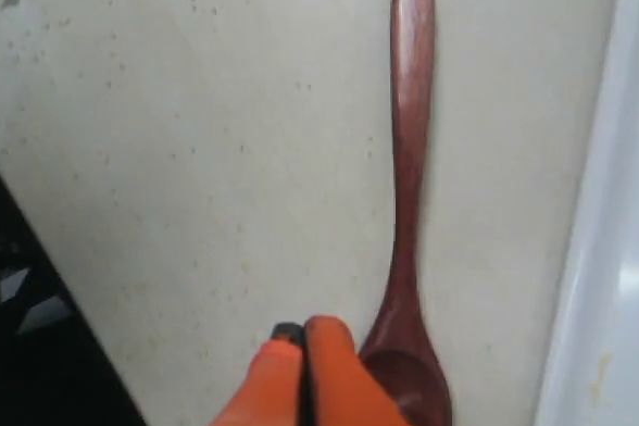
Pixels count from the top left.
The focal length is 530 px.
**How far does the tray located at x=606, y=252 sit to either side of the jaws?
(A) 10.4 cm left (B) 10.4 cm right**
(B) 10.4 cm right

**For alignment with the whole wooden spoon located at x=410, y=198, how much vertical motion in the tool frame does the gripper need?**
1.2 cm up

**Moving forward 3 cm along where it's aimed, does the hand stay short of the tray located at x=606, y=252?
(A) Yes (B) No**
(A) Yes

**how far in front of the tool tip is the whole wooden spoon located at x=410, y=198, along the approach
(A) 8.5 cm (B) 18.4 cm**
(A) 8.5 cm

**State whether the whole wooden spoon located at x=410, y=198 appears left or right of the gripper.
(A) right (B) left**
(A) right

